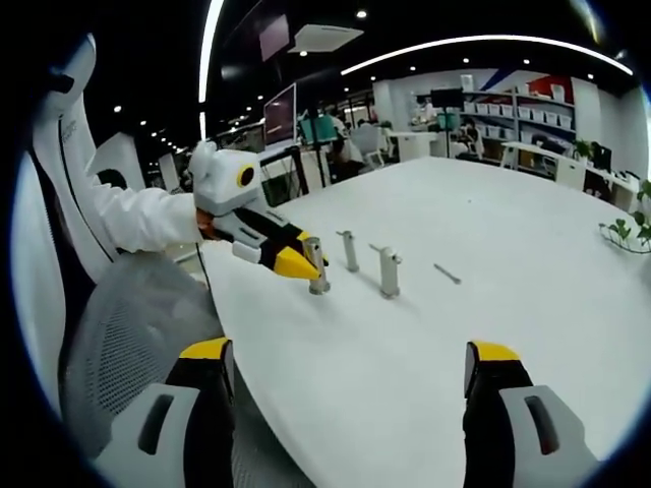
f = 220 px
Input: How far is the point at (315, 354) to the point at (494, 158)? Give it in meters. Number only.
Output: 5.75
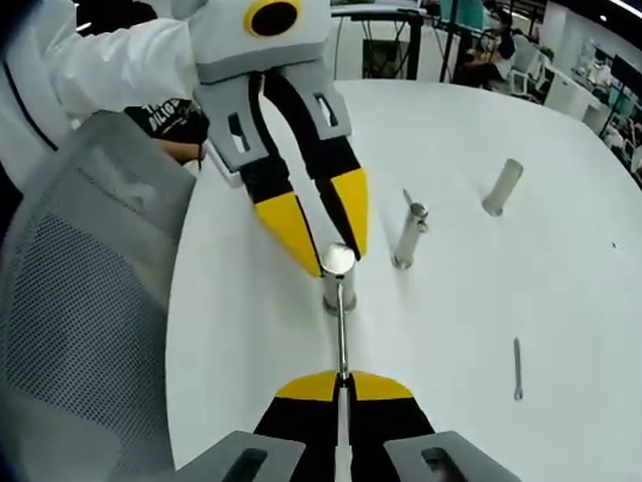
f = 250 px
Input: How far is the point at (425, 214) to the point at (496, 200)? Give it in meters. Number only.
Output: 0.14
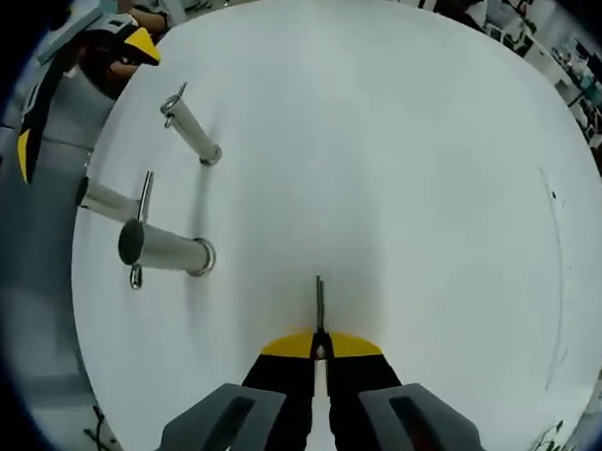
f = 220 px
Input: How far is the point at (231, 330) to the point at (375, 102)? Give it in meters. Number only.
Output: 0.20
